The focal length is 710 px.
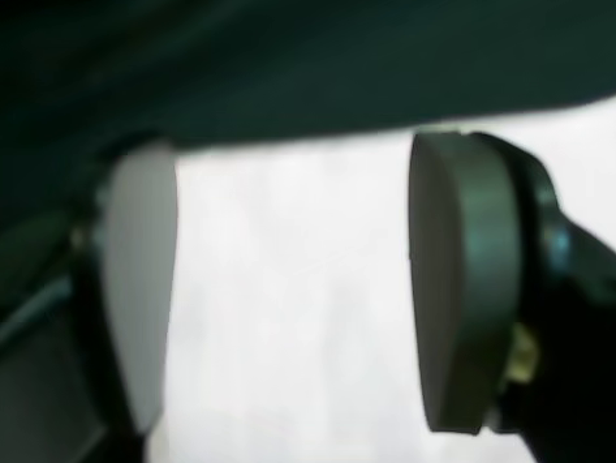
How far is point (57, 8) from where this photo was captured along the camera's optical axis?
0.831ft

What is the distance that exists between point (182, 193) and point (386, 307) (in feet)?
0.259

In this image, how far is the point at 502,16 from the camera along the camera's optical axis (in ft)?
0.714

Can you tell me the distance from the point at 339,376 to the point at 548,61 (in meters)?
0.118

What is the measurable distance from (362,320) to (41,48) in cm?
15.1

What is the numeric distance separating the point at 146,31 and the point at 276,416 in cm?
13.9

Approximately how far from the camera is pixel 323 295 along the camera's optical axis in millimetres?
230

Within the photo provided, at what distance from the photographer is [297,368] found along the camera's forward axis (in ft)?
0.766

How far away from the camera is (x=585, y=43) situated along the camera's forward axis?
0.213 metres

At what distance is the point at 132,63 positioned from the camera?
0.247 metres

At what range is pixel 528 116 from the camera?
21.7 centimetres

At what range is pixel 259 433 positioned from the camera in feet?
0.783

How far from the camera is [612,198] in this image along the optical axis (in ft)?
0.698

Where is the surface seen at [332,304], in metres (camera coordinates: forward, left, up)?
(0.229, -0.008, -0.023)

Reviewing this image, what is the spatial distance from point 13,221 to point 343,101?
0.422 feet

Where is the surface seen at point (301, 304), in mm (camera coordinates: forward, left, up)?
(232, 2, -24)

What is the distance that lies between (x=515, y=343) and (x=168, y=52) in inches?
7.39

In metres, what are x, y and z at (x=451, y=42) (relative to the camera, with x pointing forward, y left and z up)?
(0.221, -0.045, 0.059)
